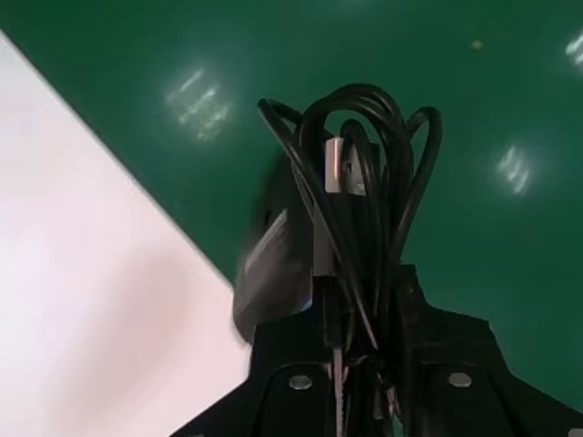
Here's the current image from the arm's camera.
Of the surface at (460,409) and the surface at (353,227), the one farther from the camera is the surface at (353,227).
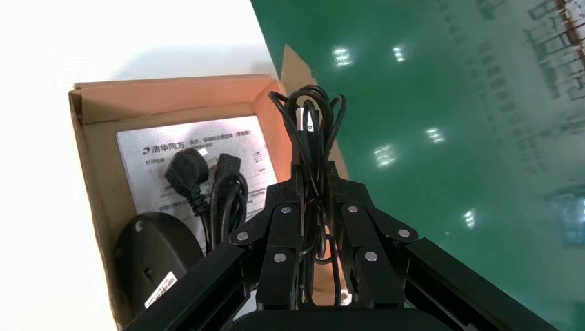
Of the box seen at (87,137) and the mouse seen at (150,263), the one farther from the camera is the box.
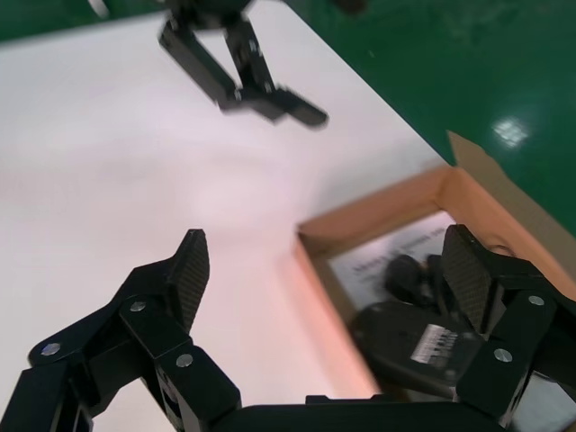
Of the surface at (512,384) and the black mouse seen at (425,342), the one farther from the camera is the black mouse seen at (425,342).
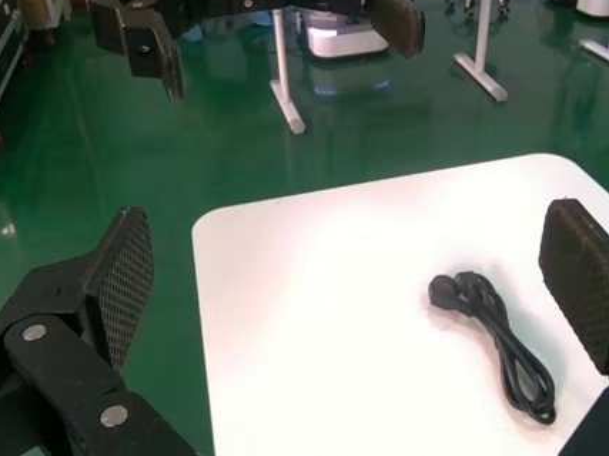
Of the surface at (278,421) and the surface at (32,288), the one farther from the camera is the surface at (278,421).
